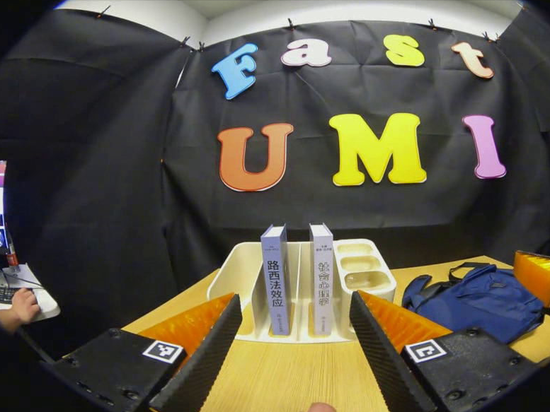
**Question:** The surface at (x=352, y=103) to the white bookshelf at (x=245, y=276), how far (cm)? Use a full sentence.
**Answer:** The distance of the surface at (x=352, y=103) from the white bookshelf at (x=245, y=276) is about 80.1 cm.

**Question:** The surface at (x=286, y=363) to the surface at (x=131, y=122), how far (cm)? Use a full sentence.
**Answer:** The distance of the surface at (x=286, y=363) from the surface at (x=131, y=122) is about 105.7 cm.

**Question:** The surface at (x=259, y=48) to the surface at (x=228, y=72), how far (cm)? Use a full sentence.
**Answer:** The distance of the surface at (x=259, y=48) from the surface at (x=228, y=72) is about 23.5 cm.

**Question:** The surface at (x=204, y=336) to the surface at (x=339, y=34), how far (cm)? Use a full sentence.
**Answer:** The distance of the surface at (x=204, y=336) from the surface at (x=339, y=34) is about 133.8 cm.

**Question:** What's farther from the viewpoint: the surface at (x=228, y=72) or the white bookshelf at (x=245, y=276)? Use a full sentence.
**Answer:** Between the surface at (x=228, y=72) and the white bookshelf at (x=245, y=276), the more distant from the lens is the surface at (x=228, y=72).

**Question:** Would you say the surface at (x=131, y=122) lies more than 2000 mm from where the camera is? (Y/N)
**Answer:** N.

